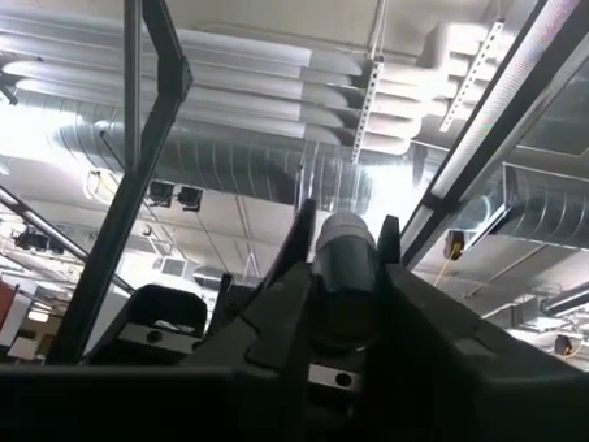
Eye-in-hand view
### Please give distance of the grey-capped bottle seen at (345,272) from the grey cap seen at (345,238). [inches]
0.6 in

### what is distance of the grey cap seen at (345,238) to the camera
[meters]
0.118 m

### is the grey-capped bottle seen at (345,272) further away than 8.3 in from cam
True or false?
false

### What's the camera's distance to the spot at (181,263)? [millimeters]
5605 mm

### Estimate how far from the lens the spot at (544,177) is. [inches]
105.9 in

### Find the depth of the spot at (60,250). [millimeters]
5036 mm

